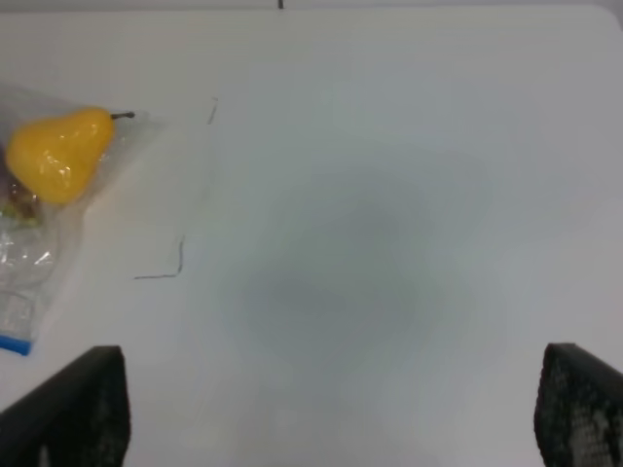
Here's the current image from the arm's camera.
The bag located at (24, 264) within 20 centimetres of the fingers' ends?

Nope.

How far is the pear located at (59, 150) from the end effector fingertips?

~44.3 centimetres.

